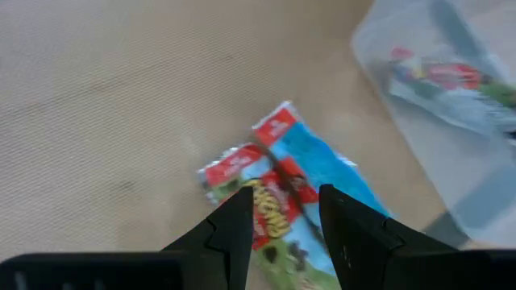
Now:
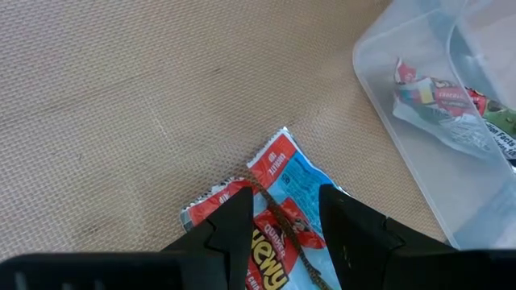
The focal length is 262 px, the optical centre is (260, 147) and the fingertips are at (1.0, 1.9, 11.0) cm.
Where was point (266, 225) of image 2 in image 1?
[271, 182]
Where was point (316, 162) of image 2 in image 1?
[317, 131]
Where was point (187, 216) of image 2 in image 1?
[204, 176]
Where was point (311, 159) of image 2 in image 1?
[312, 128]
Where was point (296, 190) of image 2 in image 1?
[297, 151]
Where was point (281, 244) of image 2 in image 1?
[284, 199]
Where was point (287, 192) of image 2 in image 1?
[288, 151]
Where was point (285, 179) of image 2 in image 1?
[286, 141]
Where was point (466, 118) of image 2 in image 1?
[460, 91]
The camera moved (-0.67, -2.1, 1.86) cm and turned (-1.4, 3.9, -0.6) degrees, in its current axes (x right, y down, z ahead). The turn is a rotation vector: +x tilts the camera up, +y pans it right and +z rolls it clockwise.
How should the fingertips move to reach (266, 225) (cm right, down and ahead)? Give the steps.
In image 1: (271, 182)
Lens distortion: small
Without the rotation = (271, 182) rotated by (1.4, -3.9, 0.6) degrees = (253, 176)
Shift in y = 176 - 225 = -49 px
Pixels from centre = 176 - 147 = 29 px
Depth = (focal length * move down - pixels from centre * move ahead) / shift = (262 * (-2.1) - 29 * 1.86) / (-49) = (-550.2 - 53.94) / (-49) = -604.14 / (-49) = 12.3 cm
Right of the camera = (x - centre x) * depth / focal length = (266 - 260) * 12.3 / 262 = 0.3 cm
Down from the camera = (y - centre y) * depth / focal length = (225 - 147) * 12.3 / 262 = 3.7 cm
From the fingertips = (right, down, depth) - fingertips = (0.3, 3.7, 12.3) - (1.0, 1.9, 11.0) = (-0.7, 1.8, 1.3) cm
Between the fingers? no
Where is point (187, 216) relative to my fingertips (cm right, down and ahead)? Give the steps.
In image 1: (204, 176)
Lens distortion: small
Without the rotation = (204, 176) rotated by (1.4, -3.9, 0.6) degrees = (185, 169)
Shift in y = 169 - 216 = -47 px
Pixels from centre = 169 - 147 = 22 px
Depth = (focal length * move down - pixels from centre * move ahead) / shift = (262 * (-2.1) - 22 * 1.86) / (-47) = (-550.2 - 40.92) / (-47) = -591.12 / (-47) = 12.6 cm
Right of the camera = (x - centre x) * depth / focal length = (187 - 260) * 12.6 / 262 = -3.5 cm
Down from the camera = (y - centre y) * depth / focal length = (216 - 147) * 12.6 / 262 = 3.3 cm
From the fingertips = (right, down, depth) - fingertips = (-3.5, 3.3, 12.6) - (1.0, 1.9, 11.0) = (-4.5, 1.4, 1.6) cm
Between the fingers? no
